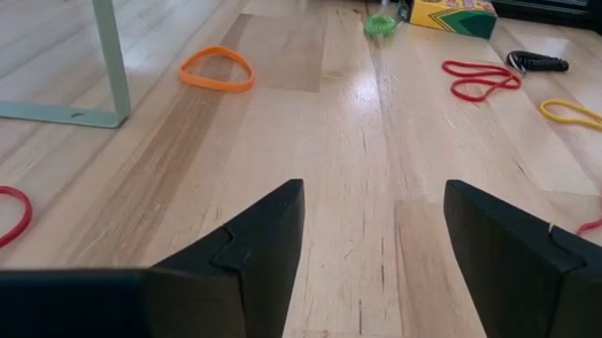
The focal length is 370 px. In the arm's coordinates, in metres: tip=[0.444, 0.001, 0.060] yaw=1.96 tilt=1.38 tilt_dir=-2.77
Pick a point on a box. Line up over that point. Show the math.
Box: at (450, 12)
Going straight down, the gripper lands at: (355, 323)
Offset right in the image ≈ 0.116 m
Offset up in the image ≈ 0.353 m
Image right, in the arm's axes = (cos(yaw), sin(yaw)) = (cos(1.96), sin(1.96)) = (-0.379, 0.925)
Image up, in the arm's axes = (-sin(yaw), cos(yaw)) = (-0.925, -0.379)
Move = offset right × image right + offset up × image up = 0.116 × (-0.379, 0.925) + 0.353 × (-0.925, -0.379) = (-0.370, -0.026) m
Target = tip + move = (0.444, 0.001) + (-0.370, -0.026) = (0.074, -0.025) m
Distance to move = √((-0.370)² + (-0.026)²) = 0.371 m
Already lined up (within 0.02 m)? 0.371 ≥ 0.02, so no
